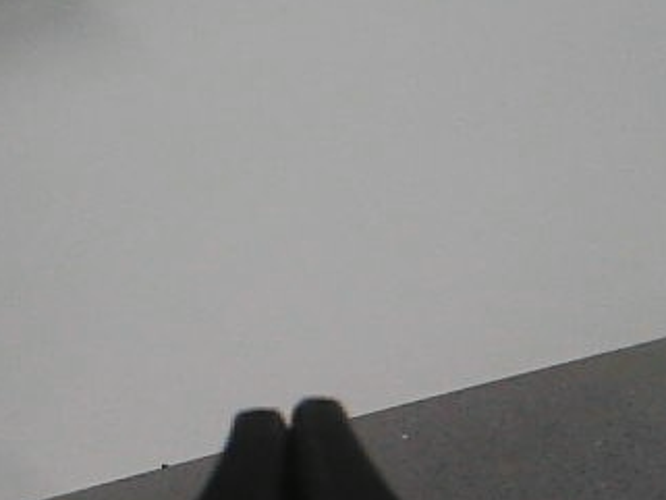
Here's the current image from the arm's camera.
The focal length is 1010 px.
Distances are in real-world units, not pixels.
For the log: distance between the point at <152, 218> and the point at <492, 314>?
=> Roughly 21.1 centimeters.
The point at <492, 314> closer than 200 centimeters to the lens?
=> Yes.
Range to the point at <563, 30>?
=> The point at <563, 30> sits about 59.4 centimeters away.
